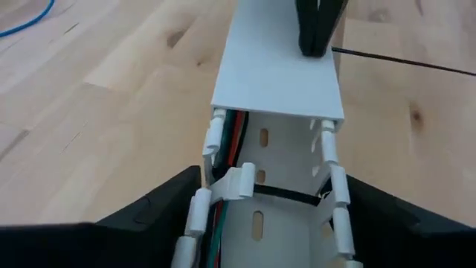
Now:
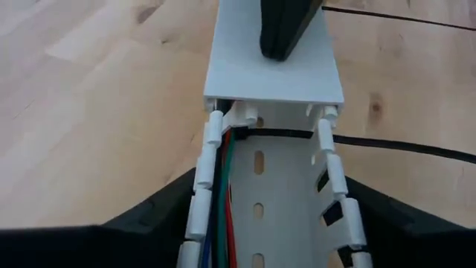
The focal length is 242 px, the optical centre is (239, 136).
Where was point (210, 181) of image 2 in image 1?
moved
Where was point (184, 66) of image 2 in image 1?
hidden
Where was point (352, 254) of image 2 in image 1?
on the gripper
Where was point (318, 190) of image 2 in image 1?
on the gripper
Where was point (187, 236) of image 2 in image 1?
on the gripper
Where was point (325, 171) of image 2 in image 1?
on the gripper
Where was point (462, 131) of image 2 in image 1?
out of view
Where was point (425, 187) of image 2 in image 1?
out of view
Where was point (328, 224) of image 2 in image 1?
on the gripper
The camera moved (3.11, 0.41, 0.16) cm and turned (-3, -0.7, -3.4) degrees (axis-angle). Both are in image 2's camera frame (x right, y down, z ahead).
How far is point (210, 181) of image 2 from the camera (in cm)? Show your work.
In image 1: it moved, so can't triangulate
Depth by eye ≈ 7.8 cm
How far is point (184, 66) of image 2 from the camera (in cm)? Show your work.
In image 1: hidden, so can't triangulate
Depth by eye ≈ 16.9 cm
